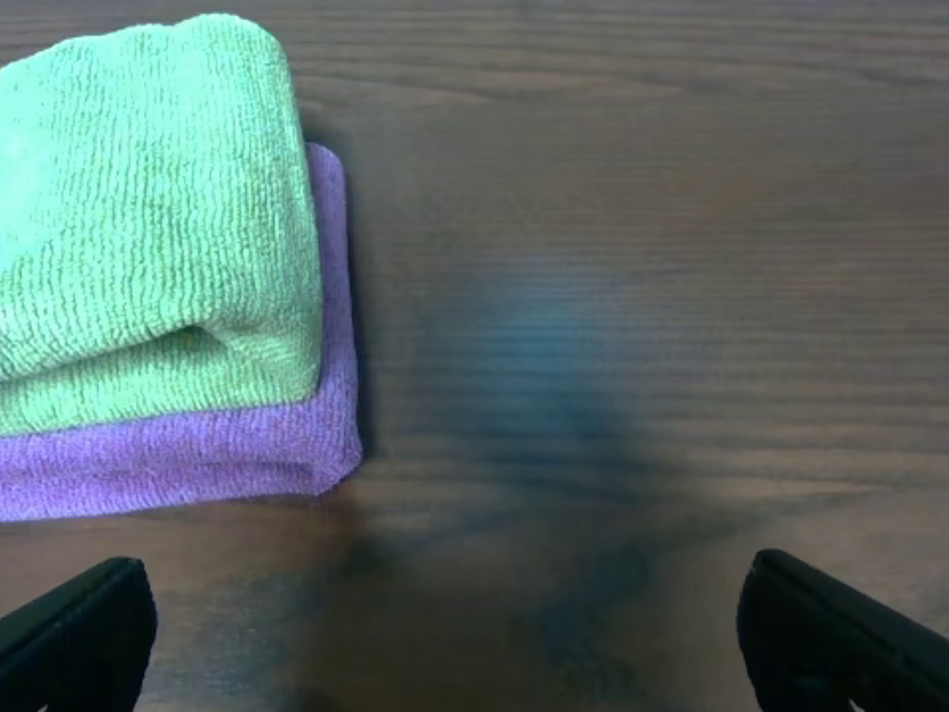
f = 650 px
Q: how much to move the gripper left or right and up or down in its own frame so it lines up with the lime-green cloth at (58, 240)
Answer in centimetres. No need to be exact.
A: left 8 / up 4
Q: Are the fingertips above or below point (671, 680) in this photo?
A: above
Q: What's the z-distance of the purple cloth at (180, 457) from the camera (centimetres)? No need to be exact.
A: 17
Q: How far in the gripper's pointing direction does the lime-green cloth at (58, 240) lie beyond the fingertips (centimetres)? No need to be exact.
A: 6
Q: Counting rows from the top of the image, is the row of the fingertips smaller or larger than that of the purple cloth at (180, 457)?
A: larger
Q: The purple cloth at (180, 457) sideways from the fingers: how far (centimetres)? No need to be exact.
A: left 7
